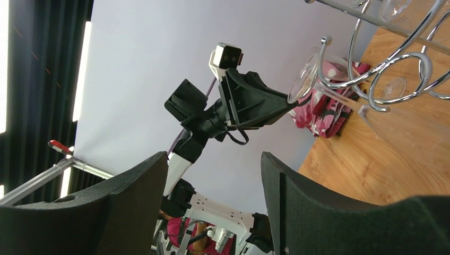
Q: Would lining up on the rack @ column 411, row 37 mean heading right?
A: yes
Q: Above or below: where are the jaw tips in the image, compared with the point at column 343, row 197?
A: above
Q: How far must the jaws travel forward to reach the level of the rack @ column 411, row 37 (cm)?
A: 7 cm
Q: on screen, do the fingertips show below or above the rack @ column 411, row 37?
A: below
